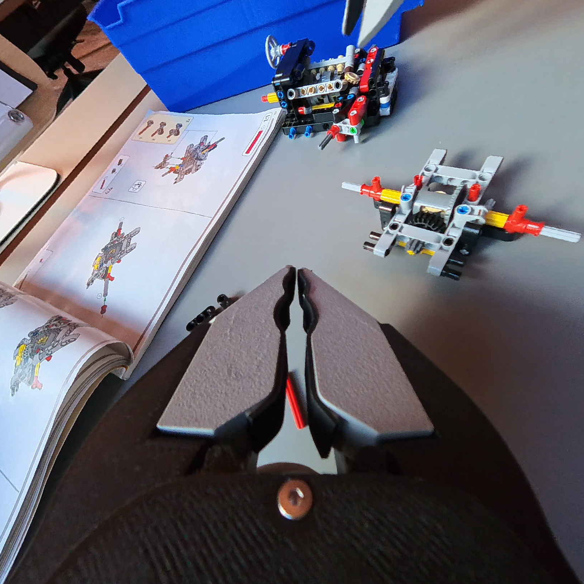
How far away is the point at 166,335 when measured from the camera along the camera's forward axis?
21.2cm

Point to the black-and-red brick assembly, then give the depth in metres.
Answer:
(334, 93), 0.244 metres

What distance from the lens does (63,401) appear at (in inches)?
6.75

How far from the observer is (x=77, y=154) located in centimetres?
39.5

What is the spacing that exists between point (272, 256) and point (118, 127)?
33.7 centimetres

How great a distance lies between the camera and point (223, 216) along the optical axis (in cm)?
24.6

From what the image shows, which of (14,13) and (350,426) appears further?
(14,13)

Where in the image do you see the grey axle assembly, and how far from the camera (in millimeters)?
(449, 213), 160 millimeters

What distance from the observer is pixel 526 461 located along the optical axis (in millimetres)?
121

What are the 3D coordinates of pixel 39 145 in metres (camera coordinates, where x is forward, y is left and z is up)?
(0.446, 0.375, 0.217)

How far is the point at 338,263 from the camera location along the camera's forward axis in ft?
0.640

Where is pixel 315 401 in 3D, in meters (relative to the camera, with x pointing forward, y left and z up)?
(0.070, -0.006, -0.027)

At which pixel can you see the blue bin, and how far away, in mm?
(222, 33), 282 mm

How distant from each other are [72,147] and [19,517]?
43.3 cm

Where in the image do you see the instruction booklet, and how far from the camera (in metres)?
[162, 220], 0.266 metres

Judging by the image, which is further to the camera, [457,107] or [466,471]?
[457,107]

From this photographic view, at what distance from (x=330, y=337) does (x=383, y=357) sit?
0.054 feet

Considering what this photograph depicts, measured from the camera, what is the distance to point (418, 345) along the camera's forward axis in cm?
15.6

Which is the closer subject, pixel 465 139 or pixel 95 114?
pixel 465 139

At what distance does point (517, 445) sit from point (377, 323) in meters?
0.097

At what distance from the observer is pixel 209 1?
26.1cm
